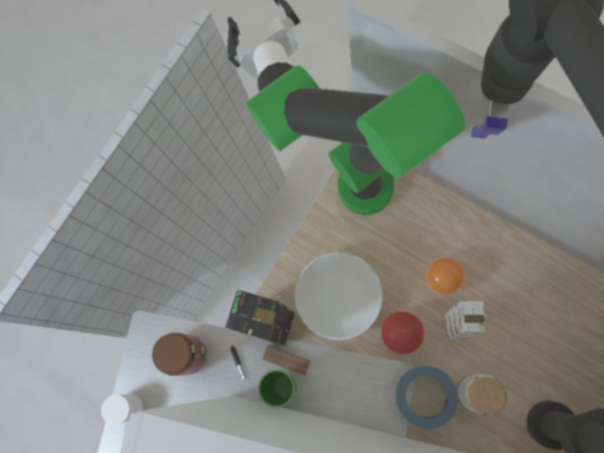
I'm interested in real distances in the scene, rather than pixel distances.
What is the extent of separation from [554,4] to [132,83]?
6.276 feet

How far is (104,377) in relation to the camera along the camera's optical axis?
198.3 centimetres

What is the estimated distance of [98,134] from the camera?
7.232 feet

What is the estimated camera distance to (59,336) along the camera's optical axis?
2.04m

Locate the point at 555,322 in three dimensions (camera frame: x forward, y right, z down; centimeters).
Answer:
(111.7, 48.1, 18.2)

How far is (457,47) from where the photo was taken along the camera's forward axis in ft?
2.64

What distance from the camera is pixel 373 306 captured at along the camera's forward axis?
1142mm

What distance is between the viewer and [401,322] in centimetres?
108.0

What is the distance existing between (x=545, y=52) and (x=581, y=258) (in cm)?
65.1

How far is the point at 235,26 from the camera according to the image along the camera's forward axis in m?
1.05

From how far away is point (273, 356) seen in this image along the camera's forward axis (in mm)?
1147

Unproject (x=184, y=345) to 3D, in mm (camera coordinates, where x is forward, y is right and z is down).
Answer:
(1082, -217, 219)

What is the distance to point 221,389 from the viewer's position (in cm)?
115.9

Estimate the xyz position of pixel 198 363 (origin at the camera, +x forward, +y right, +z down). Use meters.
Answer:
(1.129, -0.198, 0.262)

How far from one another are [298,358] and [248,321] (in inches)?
7.90

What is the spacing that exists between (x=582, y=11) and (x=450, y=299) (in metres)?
0.68
